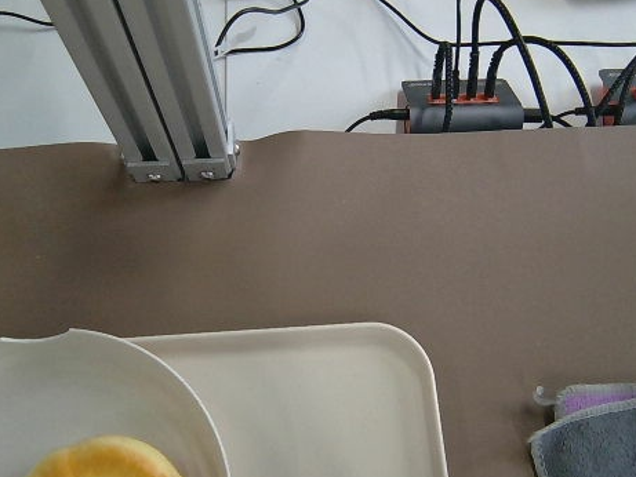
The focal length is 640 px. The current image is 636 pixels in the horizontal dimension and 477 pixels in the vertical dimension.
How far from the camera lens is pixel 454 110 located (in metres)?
0.521

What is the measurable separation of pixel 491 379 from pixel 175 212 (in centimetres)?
21.8

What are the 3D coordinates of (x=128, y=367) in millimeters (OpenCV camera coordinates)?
(-103, 70, 348)

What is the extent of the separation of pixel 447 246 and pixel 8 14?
1.555ft

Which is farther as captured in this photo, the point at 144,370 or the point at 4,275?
the point at 4,275

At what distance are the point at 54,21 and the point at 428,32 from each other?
0.387 m

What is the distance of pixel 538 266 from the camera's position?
393 mm

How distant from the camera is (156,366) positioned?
0.339 meters

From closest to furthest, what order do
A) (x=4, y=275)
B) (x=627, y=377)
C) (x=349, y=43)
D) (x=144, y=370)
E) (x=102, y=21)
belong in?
(x=102, y=21) < (x=144, y=370) < (x=627, y=377) < (x=4, y=275) < (x=349, y=43)

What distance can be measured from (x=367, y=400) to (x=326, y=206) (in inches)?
4.93

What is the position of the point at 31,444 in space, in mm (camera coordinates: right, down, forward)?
(-157, 113, 347)

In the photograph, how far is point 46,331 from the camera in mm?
376

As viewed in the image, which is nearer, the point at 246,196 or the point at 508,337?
the point at 508,337

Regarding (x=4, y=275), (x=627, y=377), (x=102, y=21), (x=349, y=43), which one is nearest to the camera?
(x=102, y=21)

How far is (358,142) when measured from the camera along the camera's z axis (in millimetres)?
426

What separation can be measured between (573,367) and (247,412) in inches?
7.47

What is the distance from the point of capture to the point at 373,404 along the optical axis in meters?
0.358

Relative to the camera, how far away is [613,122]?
499 mm

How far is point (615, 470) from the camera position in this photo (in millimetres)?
337

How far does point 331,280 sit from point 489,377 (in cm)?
10.8

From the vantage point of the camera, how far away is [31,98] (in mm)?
567

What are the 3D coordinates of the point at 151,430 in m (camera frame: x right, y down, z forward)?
(-0.091, 0.105, 0.345)

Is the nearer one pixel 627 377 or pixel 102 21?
pixel 102 21
